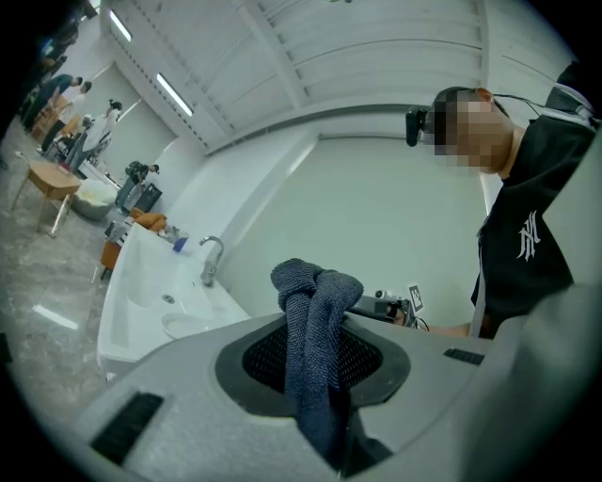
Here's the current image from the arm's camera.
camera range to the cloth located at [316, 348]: 2.8 in
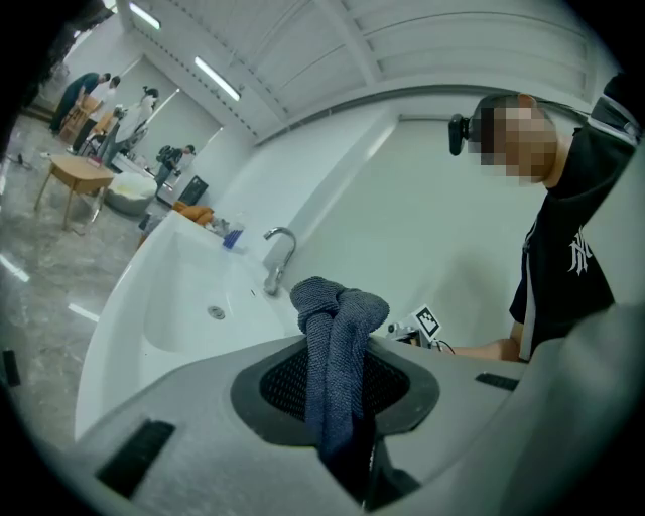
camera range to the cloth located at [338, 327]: 3.2 in
